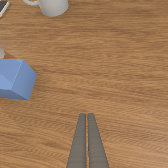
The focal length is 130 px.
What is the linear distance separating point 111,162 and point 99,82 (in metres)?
0.127

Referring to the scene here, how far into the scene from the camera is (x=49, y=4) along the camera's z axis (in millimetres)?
304

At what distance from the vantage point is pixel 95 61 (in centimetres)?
25.8

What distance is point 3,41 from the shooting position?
0.317 metres

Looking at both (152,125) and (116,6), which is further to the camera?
(116,6)

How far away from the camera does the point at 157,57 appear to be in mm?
245

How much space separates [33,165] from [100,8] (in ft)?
1.208

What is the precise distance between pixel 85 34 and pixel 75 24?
4.4 centimetres

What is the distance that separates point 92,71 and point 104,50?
0.187 feet

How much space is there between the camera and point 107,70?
247 mm

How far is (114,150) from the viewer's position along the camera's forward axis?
19.0 centimetres

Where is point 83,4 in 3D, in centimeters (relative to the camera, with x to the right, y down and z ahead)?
(-0.2, -22.0, 33.9)

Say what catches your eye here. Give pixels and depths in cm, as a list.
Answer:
- box (7, 78): 20.0 cm

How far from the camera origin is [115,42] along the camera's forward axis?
27.2cm

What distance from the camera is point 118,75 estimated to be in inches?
9.42

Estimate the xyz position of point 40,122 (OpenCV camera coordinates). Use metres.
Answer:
(-0.076, 0.067, 0.221)
